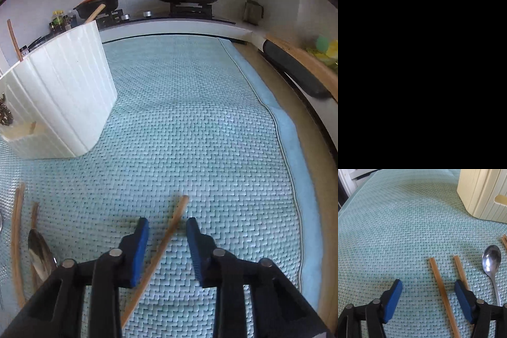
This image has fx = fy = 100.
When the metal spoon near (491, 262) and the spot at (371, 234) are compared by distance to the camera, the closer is the metal spoon near (491, 262).
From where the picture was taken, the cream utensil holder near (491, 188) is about 10 centimeters away.
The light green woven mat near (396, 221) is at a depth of 17 centimeters.
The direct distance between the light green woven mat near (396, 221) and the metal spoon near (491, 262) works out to 17 centimeters.
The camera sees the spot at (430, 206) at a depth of 18 centimeters.
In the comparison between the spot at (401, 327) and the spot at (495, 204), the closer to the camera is the spot at (401, 327).
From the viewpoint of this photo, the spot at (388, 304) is 7 centimeters away.
